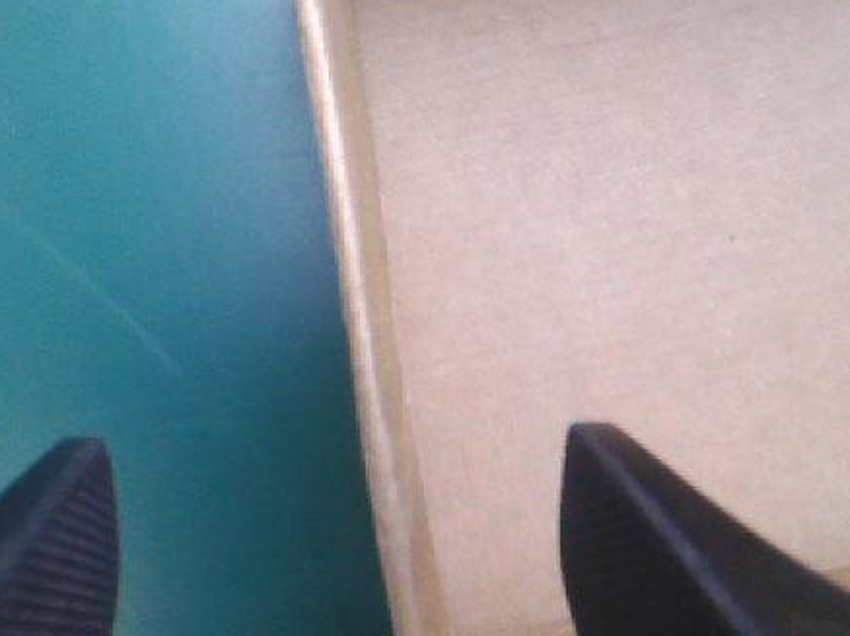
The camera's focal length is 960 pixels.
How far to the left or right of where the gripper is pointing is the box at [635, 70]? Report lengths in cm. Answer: Right: 7.7 centimeters.
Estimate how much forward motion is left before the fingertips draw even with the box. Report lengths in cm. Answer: About 14.2 centimeters.
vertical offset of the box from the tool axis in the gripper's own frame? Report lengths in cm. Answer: Up: 2.7 centimeters.
